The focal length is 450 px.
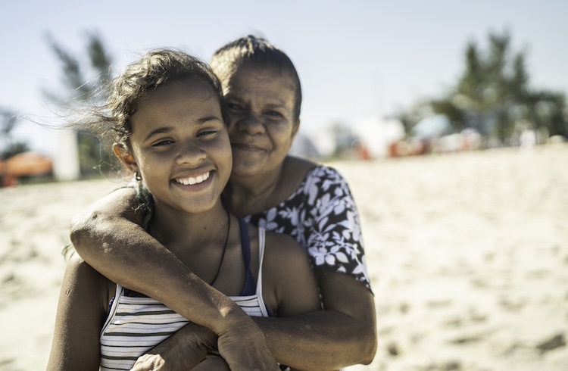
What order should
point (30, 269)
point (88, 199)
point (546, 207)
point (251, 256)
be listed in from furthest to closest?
point (88, 199) > point (546, 207) > point (30, 269) > point (251, 256)

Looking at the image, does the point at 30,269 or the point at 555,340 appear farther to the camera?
the point at 30,269

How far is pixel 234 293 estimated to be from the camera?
168 cm

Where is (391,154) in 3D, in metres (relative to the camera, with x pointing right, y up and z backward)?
(5.78, 1.64, -23.94)

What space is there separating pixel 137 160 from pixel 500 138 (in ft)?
111

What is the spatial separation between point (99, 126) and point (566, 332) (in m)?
2.96

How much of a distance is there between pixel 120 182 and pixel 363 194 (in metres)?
7.12

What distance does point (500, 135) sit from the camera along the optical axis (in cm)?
3200

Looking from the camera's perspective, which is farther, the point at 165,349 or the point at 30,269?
the point at 30,269

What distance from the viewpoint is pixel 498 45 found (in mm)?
35375

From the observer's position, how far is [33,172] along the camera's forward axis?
22.3 m

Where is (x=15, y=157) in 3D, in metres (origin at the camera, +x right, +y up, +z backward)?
(-13.85, 1.43, -23.08)

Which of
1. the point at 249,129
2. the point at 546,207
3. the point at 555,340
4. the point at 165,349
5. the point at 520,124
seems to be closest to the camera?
the point at 165,349

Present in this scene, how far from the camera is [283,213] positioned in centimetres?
228

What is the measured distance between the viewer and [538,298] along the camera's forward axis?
11.0 feet

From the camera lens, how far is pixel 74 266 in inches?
63.9

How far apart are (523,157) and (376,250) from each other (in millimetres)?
11363

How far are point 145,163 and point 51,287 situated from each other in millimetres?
3044

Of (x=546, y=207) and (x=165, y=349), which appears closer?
(x=165, y=349)

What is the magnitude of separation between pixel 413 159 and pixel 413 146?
431 centimetres

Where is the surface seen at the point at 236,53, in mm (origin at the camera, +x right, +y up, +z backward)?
(-240, 669, -2264)

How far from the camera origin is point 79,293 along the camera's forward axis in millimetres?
1575

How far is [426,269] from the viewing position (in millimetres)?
4355
